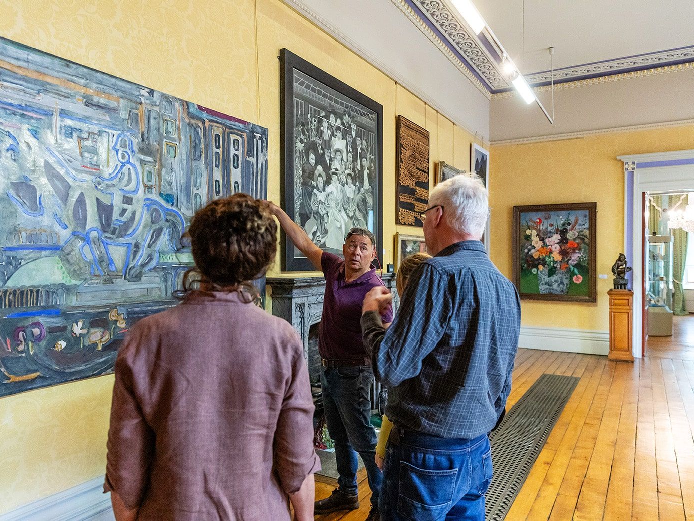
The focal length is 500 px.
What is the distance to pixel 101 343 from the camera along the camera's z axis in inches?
106

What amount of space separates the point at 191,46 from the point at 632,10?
6.25 meters

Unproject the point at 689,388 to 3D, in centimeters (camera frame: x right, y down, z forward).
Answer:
(456, 170, 662)

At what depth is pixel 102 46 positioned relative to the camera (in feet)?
8.88

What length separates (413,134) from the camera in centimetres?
651

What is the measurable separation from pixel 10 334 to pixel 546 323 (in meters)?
9.20

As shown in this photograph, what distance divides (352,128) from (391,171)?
1.13 m

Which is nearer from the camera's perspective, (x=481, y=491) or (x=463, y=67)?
(x=481, y=491)

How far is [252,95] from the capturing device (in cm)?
382

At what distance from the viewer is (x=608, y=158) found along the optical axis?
9.03 m

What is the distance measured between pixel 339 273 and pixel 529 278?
7.53 meters

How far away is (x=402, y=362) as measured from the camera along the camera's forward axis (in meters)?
1.60

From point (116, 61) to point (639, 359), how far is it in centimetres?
913

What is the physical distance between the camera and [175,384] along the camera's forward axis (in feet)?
3.95

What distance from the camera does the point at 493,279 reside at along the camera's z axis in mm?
1741

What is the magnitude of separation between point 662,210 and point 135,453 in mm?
18645

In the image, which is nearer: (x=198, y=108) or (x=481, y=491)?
(x=481, y=491)

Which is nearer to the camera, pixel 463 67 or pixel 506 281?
pixel 506 281

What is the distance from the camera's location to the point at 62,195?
8.12ft

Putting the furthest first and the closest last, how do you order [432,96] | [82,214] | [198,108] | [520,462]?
1. [432,96]
2. [520,462]
3. [198,108]
4. [82,214]

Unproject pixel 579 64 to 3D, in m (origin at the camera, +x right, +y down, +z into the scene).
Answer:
(4.00, -3.36, 8.56)

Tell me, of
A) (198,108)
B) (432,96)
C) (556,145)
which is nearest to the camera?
(198,108)

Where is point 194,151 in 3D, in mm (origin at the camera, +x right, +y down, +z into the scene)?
(-984, -706, 3230)
